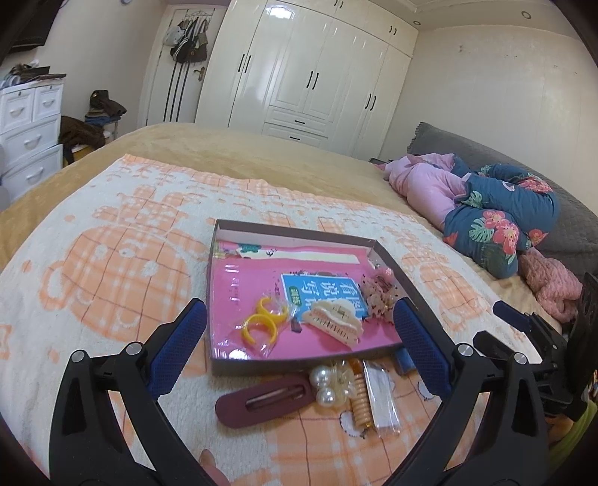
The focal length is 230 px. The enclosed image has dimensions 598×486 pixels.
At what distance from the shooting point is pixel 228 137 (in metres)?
1.153

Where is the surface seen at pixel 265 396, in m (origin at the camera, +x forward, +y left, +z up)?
(0.157, 0.027, -0.131)

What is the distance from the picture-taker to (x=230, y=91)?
6.849 ft

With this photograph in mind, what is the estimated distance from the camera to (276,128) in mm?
2447

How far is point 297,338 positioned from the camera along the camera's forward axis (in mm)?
244

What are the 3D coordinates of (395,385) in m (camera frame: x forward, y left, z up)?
(0.212, -0.114, -0.172)

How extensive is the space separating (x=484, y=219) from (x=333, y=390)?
2.559 feet

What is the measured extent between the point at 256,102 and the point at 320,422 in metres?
2.712

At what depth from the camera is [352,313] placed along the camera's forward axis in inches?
9.92

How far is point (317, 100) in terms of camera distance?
2.341m

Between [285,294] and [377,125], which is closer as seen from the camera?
[285,294]

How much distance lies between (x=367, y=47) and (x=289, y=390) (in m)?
3.198

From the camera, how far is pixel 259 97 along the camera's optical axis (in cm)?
220.6

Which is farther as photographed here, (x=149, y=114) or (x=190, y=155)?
(x=149, y=114)

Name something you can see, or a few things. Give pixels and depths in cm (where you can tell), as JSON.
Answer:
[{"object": "orange coil tie", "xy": [361, 406]}, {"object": "shallow brown box", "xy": [299, 234], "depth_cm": 38.8}, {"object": "maroon clip", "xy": [262, 402], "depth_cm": 15.2}, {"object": "speckled scrunchie", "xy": [379, 295], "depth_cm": 30.2}, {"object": "clear packet", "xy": [381, 400]}, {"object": "bag", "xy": [262, 323], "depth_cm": 23.4}]

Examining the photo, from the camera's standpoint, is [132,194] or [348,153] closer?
[132,194]

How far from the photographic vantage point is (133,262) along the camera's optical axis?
0.806 ft

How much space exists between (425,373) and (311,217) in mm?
456
